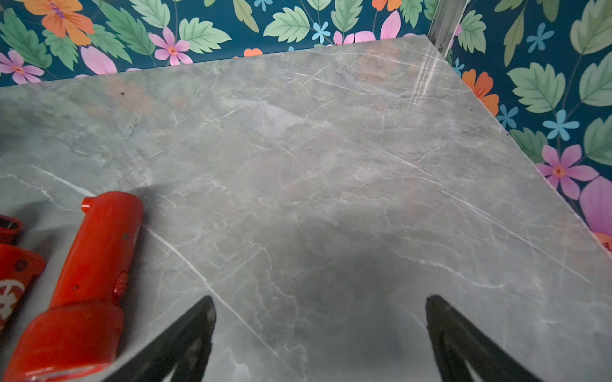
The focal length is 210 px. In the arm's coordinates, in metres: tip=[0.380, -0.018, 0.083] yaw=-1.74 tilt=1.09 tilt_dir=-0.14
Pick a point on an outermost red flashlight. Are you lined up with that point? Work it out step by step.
Outermost red flashlight: pixel (89, 264)
Spot straight below the gripper: (322, 325)
Gap right in the picture: about -0.165 m
Gap up in the picture: about 0.032 m
Picture right, in the arm's axes = (cos(yaw), sin(yaw)) = (cos(-1.74), sin(-1.74)) = (-0.168, -0.986)
Picture up, in the arm's axes = (-sin(yaw), cos(yaw)) = (0.986, -0.168)
Move = gap right * picture right + gap up * picture up = -0.165 * (-0.168, -0.986) + 0.032 * (0.986, -0.168) = (0.059, 0.157) m
Goal = tip + move = (0.380, -0.018) + (0.059, 0.157) = (0.439, 0.139) m
Length of the move = sqrt(0.059^2 + 0.157^2) = 0.168 m
Lined up (within 0.02 m)? 0.168 >= 0.02, so no
